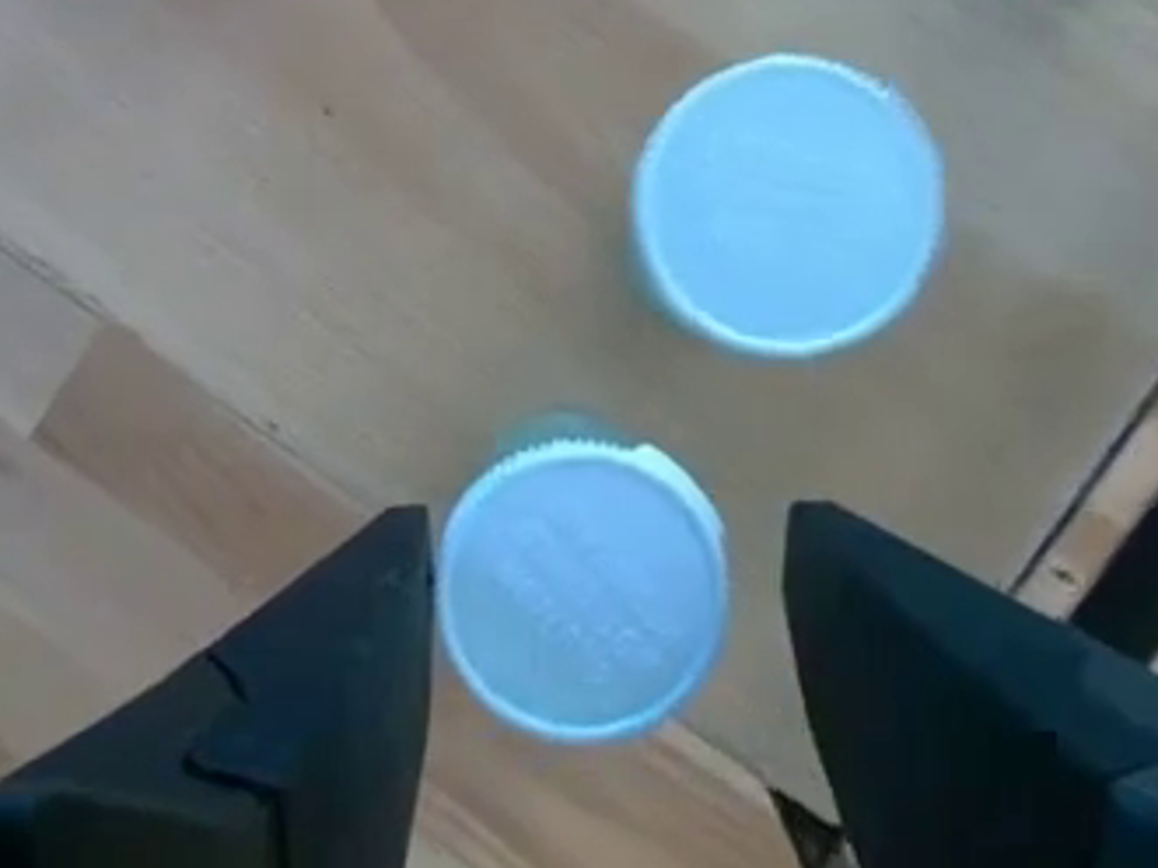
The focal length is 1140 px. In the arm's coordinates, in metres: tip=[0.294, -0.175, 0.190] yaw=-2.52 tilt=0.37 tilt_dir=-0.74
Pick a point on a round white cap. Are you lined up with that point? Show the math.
Round white cap: pixel (579, 558)
Going straight down, the gripper lands at: (629, 547)
Gap right in the picture ≈ -0.005 m
Gap up in the picture ≈ 0.001 m
Picture right, in the arm's axes = (cos(yaw), sin(yaw)) = (cos(-2.52), sin(-2.52)) = (-0.813, -0.582)
Picture up, in the arm's axes = (-sin(yaw), cos(yaw)) = (0.582, -0.813)
Move = gap right · picture right + gap up · picture up = -0.005 · (-0.813, -0.582) + 0.001 · (0.582, -0.813) = (0.005, 0.002) m
Goal = tip + move = (0.294, -0.175) + (0.005, 0.002) = (0.299, -0.173) m
Length of the move = √(0.005² + 0.002²) = 0.005 m
Lined up (within 0.02 m)? 0.005 < 0.02, so yes
